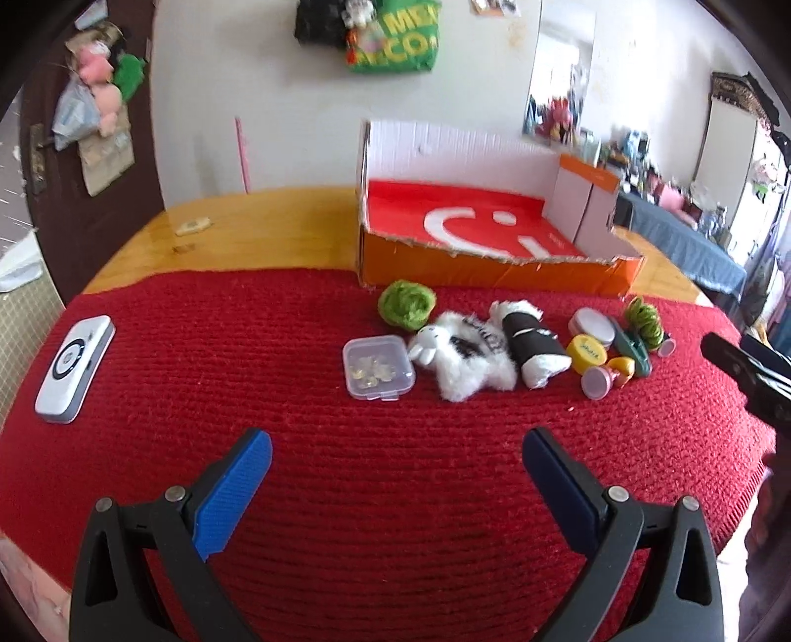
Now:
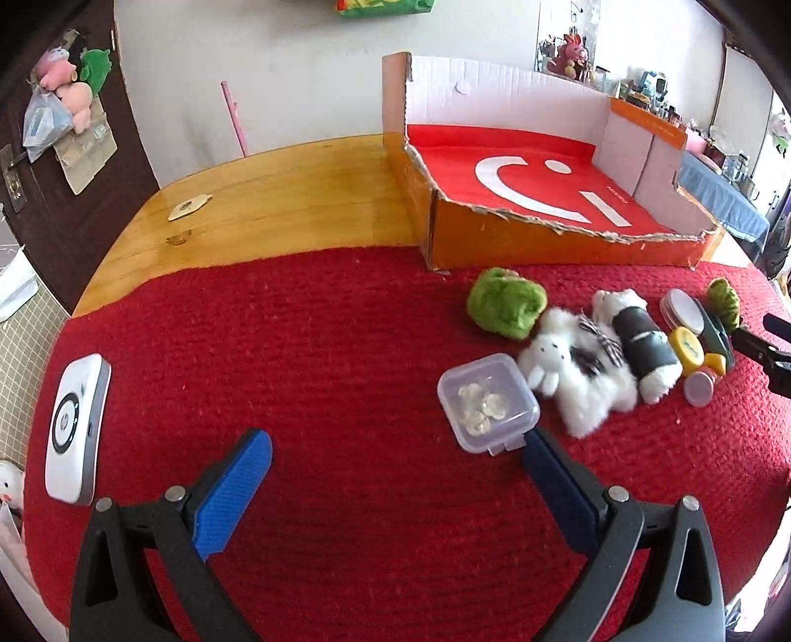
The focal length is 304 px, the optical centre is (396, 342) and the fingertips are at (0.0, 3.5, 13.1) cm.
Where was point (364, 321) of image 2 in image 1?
[305, 313]
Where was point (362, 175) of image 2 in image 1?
[337, 217]
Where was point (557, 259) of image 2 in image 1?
[466, 282]
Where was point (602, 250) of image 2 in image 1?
[502, 272]
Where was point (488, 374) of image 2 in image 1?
[382, 350]
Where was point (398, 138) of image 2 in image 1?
[358, 189]
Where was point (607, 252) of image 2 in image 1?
[507, 274]
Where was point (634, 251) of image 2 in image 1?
[533, 273]
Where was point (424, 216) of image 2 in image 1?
[357, 245]
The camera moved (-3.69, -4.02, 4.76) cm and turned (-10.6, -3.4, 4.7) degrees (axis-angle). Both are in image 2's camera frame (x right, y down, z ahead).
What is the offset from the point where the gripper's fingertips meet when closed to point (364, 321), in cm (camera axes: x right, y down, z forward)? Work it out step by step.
Match in image 1: (305, 313)
Lens distortion: small
Without the rotation = (305, 313) rotated by (10.6, 3.4, -4.7) degrees = (317, 263)
Shift in y = 263 - 321 = -58 px
Pixels from centre = 263 - 342 = -79 px
Depth = (focal length · move down - pixels from centre · move ahead) / shift = (304 · (-4.02) - (-79) · 4.76) / (-58) = (-1222.08 - (-376.04)) / (-58) = -846.04 / (-58) = 14.6 cm
Right of the camera = (x - centre x) · depth / focal length = (364 - 396) · 14.6 / 304 = -1.5 cm
Down from the camera = (y - centre y) · depth / focal length = (321 - 342) · 14.6 / 304 = -1.0 cm
From the fingertips = (right, down, depth) - fingertips = (-1.5, -1.0, 14.6) - (0.0, 3.5, 13.1) = (-1.5, -4.5, 1.5) cm
Between the fingers? no
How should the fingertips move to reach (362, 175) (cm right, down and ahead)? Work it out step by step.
Match in image 1: (337, 217)
Lens distortion: too large to triangulate
Depth ≈ 25.0 cm
Right of the camera ≈ -3.1 cm
Down from the camera ≈ -15.6 cm
From the fingertips = (right, down, depth) - fingertips = (-3.1, -15.6, 25.0) - (0.0, 3.5, 13.1) = (-3.1, -19.1, 11.9) cm
Between the fingers? no
